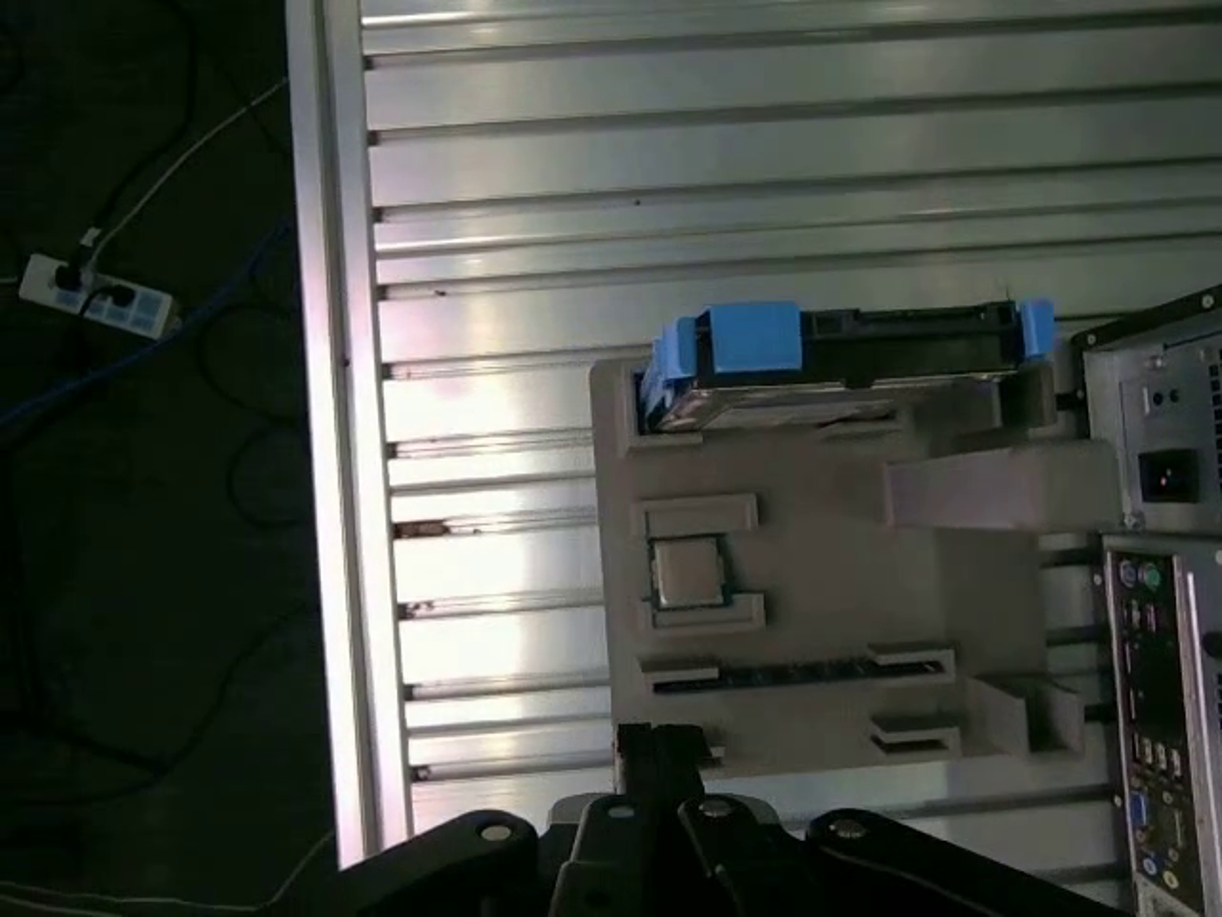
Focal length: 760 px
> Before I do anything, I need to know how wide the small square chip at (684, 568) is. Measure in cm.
Measured across, the small square chip at (684, 568) comes to 3.3 cm.
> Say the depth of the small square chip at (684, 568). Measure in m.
The z-distance from the camera to the small square chip at (684, 568) is 0.361 m.
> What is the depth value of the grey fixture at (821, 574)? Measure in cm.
From the viewpoint of this photo, the grey fixture at (821, 574) is 37.1 cm away.
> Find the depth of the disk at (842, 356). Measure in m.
Seen from the camera, the disk at (842, 356) lies at a depth of 0.226 m.
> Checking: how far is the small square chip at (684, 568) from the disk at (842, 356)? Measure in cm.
The estimated distance from the disk at (842, 356) to the small square chip at (684, 568) is 16.1 cm.
